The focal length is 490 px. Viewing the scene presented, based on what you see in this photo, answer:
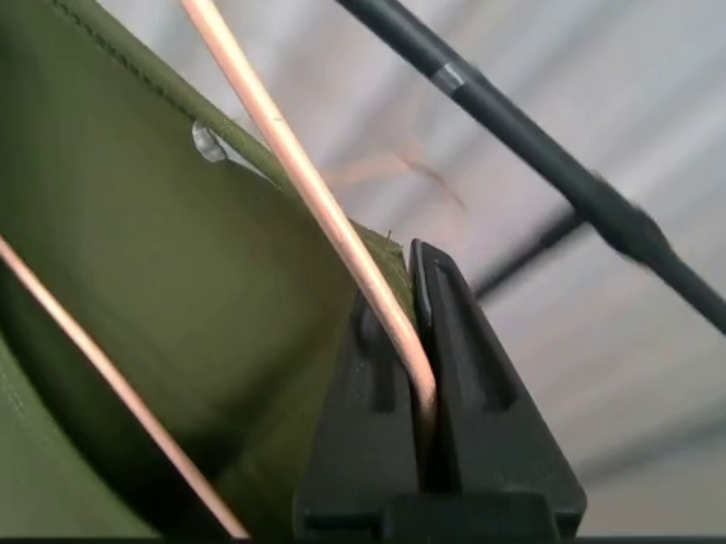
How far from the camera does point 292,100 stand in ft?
3.396

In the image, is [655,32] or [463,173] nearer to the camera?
[655,32]

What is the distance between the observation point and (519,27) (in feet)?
2.848

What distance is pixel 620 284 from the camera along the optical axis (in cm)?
114.0

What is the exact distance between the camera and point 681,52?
2.762 feet

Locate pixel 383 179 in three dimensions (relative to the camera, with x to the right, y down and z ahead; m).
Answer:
(0.045, -0.209, 1.104)

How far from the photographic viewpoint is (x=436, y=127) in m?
1.013

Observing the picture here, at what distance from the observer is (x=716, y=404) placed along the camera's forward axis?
1.257 m

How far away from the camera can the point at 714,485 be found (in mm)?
1102

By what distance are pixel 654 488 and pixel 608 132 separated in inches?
34.66

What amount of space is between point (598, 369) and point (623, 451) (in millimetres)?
328

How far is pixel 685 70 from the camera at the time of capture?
2.813 ft

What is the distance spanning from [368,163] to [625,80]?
520 millimetres

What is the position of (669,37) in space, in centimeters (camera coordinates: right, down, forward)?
(52.3, -40.2, 83.1)

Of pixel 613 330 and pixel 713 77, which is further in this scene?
pixel 613 330

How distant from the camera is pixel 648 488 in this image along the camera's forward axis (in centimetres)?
121.1

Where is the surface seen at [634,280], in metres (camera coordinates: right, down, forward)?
(0.615, 0.019, 1.109)

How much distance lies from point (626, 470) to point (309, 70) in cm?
137.6

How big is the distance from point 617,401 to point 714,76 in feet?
2.841

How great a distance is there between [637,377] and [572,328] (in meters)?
0.240

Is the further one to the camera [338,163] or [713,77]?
[338,163]
